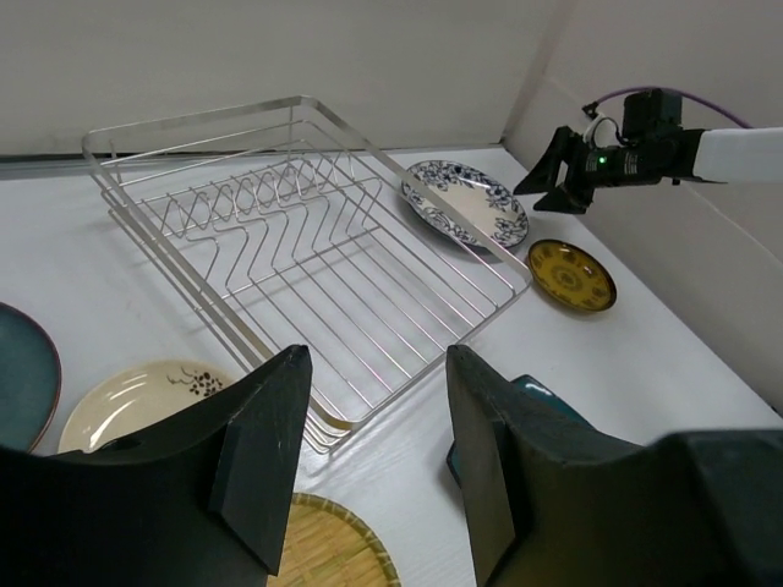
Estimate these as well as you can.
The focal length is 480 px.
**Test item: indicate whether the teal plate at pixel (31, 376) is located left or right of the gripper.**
Left

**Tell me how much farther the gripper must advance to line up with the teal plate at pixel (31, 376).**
Approx. 4.6 in

